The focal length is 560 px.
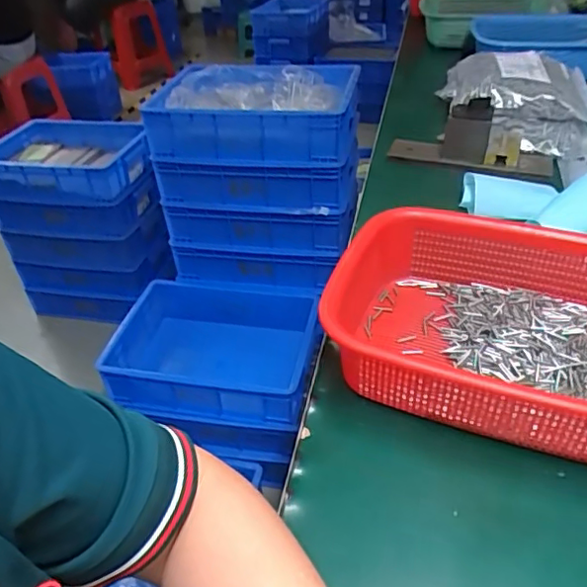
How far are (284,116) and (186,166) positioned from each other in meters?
0.23

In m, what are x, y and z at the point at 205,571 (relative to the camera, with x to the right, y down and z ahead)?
(-0.044, 0.139, 0.281)

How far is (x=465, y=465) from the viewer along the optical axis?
1.280 feet

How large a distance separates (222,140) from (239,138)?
0.112ft

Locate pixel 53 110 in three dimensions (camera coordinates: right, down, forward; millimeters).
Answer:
(-1124, -860, 2641)

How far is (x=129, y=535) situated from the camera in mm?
280

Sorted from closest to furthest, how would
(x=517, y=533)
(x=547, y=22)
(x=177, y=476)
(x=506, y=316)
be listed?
1. (x=177, y=476)
2. (x=517, y=533)
3. (x=506, y=316)
4. (x=547, y=22)

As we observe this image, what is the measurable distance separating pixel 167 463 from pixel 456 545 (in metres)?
0.18

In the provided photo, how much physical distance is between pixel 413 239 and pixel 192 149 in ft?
2.28

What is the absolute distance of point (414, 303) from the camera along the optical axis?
525 mm

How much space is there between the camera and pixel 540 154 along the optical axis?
0.76 meters

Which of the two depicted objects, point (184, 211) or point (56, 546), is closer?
point (56, 546)

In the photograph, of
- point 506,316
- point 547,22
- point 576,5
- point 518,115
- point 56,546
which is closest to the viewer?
point 56,546

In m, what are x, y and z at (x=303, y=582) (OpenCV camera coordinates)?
(0.005, 0.145, 0.282)

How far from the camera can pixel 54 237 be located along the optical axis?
1.54 metres

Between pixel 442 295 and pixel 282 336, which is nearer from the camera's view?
pixel 442 295

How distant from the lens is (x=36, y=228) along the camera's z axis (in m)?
1.54

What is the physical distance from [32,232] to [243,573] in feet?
4.85

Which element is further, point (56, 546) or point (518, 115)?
point (518, 115)

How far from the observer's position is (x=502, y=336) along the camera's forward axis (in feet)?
1.54

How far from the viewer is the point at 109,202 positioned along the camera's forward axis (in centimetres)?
142.0

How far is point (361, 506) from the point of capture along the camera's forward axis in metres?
0.37

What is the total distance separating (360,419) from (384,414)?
1.9 cm
